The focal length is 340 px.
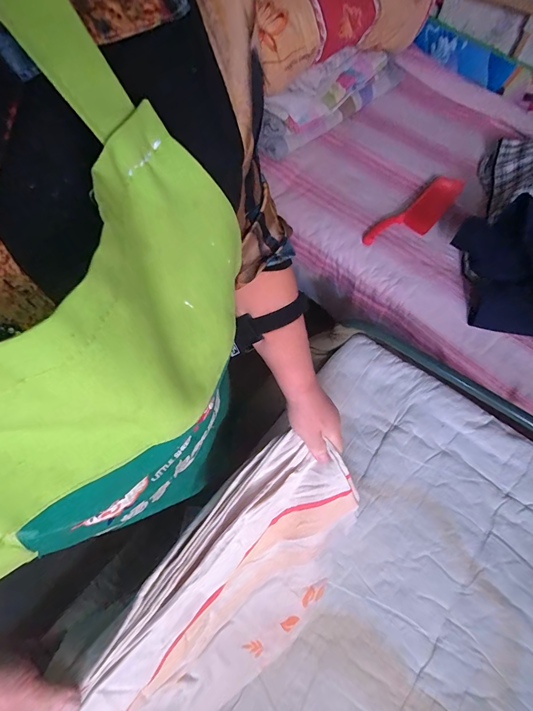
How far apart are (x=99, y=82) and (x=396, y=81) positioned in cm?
145.5

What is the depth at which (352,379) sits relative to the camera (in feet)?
2.31

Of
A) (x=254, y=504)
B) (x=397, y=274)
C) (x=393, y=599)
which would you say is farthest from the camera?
(x=397, y=274)

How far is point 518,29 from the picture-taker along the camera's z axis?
1.04 meters

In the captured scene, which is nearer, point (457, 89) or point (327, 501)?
point (327, 501)

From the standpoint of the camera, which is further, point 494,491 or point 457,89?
point 457,89

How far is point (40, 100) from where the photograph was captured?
0.11 meters

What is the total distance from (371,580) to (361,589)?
0.074ft

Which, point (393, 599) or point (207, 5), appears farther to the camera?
point (393, 599)

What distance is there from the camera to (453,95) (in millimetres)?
1202

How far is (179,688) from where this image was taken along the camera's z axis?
1.463 feet

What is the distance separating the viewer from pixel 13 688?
0.30 meters

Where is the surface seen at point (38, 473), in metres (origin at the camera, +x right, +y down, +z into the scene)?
(-0.107, 0.056, 0.159)

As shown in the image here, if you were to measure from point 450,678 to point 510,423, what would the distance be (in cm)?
44.3

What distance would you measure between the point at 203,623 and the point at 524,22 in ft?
5.60

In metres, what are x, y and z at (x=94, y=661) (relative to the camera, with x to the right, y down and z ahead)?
(-0.175, 0.311, 0.344)

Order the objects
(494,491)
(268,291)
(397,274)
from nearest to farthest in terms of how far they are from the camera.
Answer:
(268,291) → (494,491) → (397,274)

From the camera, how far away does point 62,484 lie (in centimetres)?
16.8

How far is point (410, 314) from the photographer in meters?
0.86

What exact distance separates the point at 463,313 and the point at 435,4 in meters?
1.03

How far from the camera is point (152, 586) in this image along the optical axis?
367mm

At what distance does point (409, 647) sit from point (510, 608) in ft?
0.59

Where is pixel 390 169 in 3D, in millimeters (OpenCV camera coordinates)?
(393, -590, 1072)
